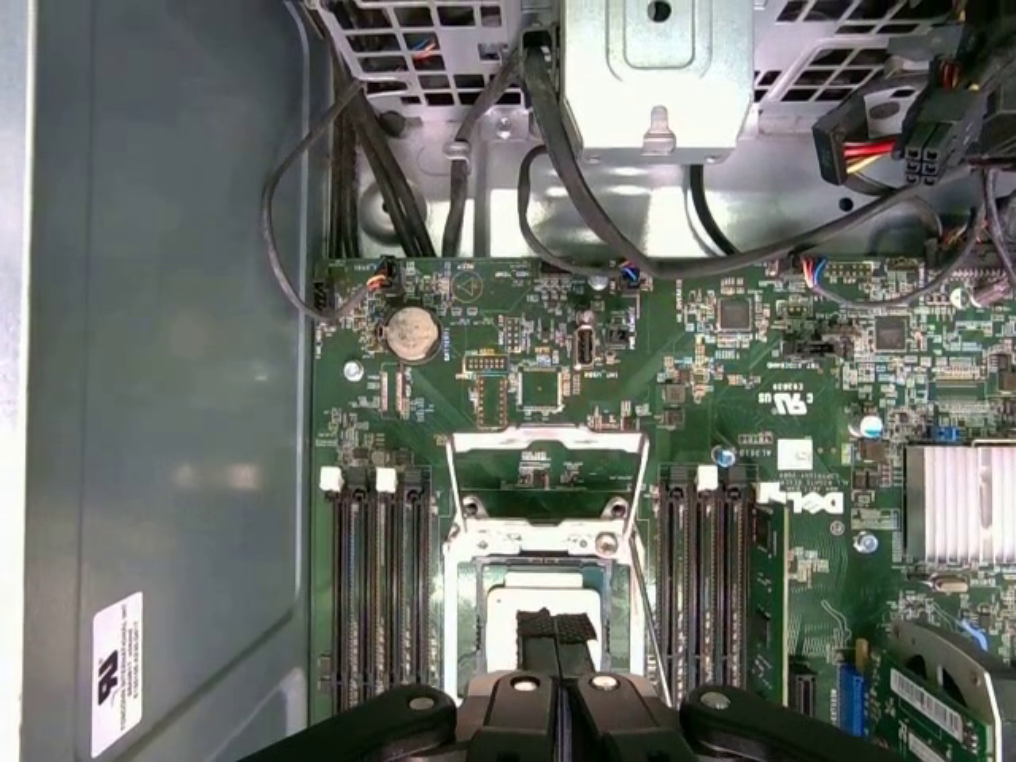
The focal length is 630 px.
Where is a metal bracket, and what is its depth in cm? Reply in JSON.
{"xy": [654, 70], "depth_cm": 16.0}
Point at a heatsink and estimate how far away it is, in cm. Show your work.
Pixel: (961, 505)
Edges: (960, 446), (960, 564)
Size in pixels = 564 − 446 = 118 px
Real size ≈ 4.2 cm
Distance from the camera = focal length × real size ÷ size in pixels = 630 × 4.2 ÷ 118 = 22.4 cm
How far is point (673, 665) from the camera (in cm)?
23.5
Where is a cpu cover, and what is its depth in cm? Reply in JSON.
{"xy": [548, 434], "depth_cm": 23.8}
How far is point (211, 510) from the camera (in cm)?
17.5
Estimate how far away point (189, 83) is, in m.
0.161
